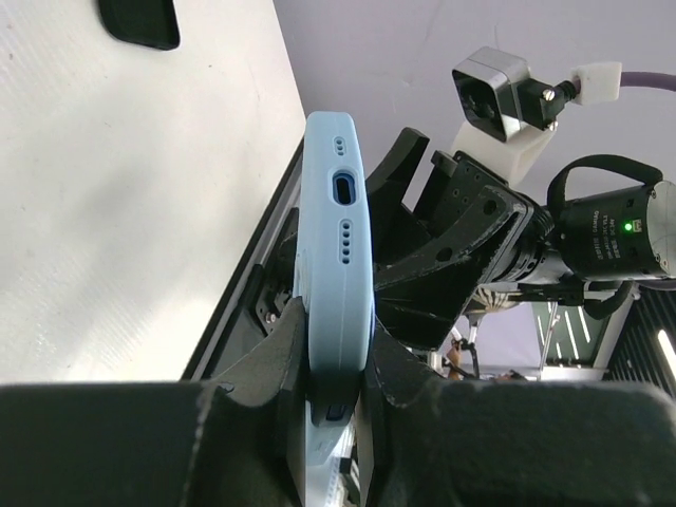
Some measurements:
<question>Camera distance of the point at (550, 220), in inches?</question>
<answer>About 10.6 inches.</answer>
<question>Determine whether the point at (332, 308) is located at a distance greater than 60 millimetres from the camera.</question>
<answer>Yes.</answer>
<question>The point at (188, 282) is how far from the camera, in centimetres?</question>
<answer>About 38.4 centimetres.</answer>
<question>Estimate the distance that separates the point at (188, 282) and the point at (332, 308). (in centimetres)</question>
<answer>About 32.9 centimetres.</answer>
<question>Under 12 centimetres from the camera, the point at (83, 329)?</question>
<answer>No.</answer>
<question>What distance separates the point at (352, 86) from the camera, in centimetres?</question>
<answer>About 68.5 centimetres.</answer>
